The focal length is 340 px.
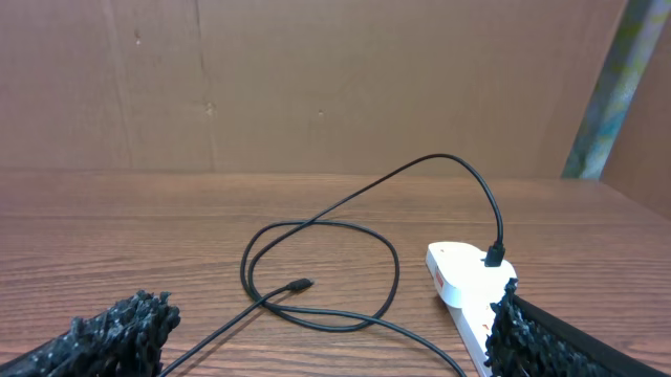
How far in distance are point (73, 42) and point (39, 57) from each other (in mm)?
65

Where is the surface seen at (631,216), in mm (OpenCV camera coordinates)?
(472, 46, 531)

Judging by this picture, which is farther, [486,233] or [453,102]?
[453,102]

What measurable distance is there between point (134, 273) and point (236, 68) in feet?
1.154

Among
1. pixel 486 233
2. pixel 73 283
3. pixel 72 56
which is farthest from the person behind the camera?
pixel 72 56

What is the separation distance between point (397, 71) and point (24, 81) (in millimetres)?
619

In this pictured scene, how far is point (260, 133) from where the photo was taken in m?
0.606

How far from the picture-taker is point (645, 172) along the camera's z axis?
1.866ft

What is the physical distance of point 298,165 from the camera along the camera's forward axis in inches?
24.93

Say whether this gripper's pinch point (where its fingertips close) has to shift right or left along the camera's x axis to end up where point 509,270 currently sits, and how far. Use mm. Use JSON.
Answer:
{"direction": "right", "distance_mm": 159}

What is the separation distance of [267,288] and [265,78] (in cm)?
35.9

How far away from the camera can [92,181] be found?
0.579 meters

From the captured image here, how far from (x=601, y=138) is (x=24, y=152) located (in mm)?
1058

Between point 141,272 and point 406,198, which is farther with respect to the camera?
point 406,198

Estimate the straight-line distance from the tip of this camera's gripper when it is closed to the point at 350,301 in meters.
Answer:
0.265

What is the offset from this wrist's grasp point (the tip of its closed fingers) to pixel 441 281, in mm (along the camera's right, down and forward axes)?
(103, 54, 223)

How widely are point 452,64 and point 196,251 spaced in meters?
0.489

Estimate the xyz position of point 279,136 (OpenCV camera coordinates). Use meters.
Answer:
(-0.095, -0.090, 0.609)

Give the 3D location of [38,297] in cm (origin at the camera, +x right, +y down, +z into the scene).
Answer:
(-29.3, 11.1, 33.6)

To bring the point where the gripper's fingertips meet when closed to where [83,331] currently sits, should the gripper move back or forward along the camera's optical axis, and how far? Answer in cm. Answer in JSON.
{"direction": "back", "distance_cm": 2.8}

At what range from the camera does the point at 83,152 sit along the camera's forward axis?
0.610 metres

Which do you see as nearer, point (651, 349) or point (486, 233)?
point (651, 349)

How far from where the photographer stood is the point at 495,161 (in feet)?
2.111

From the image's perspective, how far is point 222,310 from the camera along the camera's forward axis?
1.079 feet

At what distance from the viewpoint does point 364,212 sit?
1.684 feet

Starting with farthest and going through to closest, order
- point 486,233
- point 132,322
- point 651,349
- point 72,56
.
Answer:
point 72,56 → point 486,233 → point 651,349 → point 132,322

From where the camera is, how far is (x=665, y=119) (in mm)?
534
